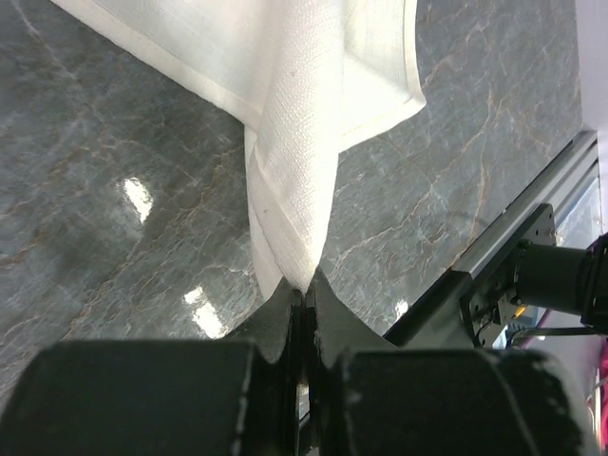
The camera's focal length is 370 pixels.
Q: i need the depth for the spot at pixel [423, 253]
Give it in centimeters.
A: Approx. 28.9 cm.
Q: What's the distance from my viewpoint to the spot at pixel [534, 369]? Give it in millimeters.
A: Approx. 33 mm.
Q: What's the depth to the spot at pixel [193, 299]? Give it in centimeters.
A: Approx. 17.4 cm.
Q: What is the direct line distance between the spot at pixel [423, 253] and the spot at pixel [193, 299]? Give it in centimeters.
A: Approx. 18.4 cm.
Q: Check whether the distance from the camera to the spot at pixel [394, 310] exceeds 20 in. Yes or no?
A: No.
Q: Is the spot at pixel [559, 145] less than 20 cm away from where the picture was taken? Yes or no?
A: No.
